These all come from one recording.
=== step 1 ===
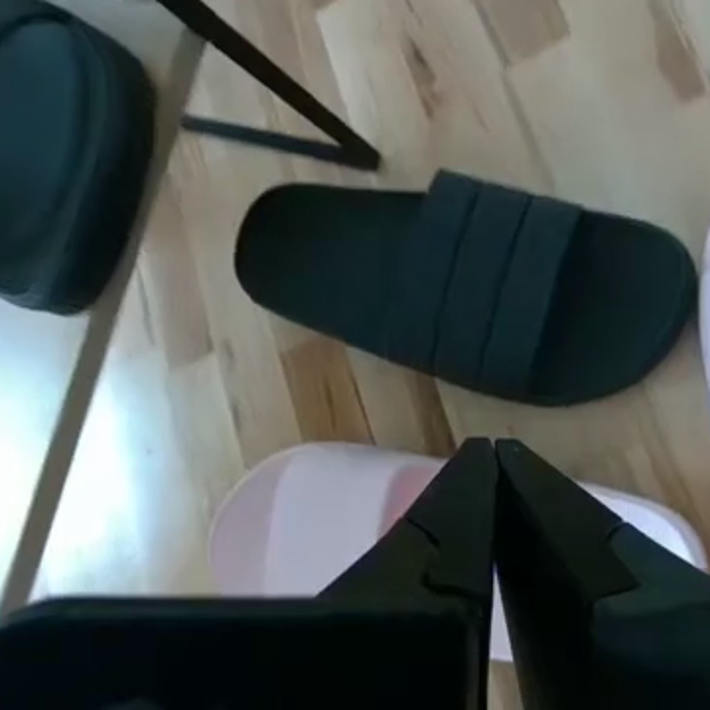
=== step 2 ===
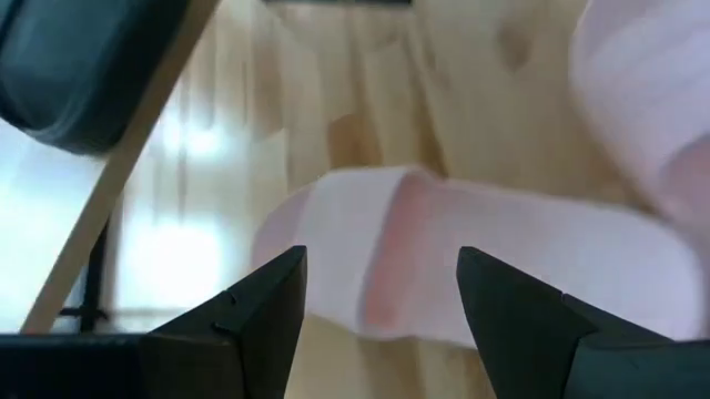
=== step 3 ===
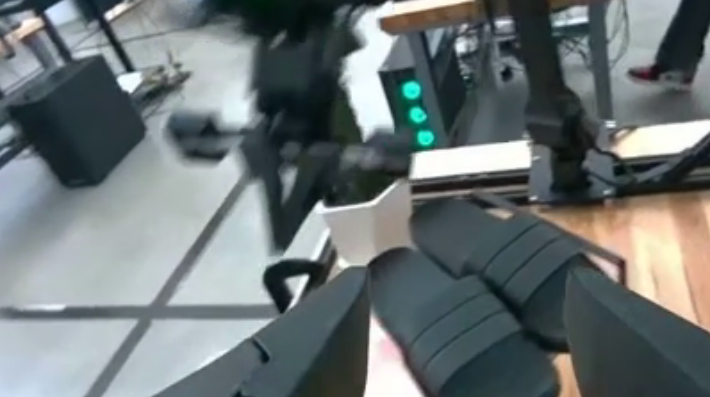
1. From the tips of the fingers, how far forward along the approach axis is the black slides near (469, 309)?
13 inches
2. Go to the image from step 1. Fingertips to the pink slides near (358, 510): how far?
8 inches
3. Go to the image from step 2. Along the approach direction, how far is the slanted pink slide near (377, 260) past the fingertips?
5 inches
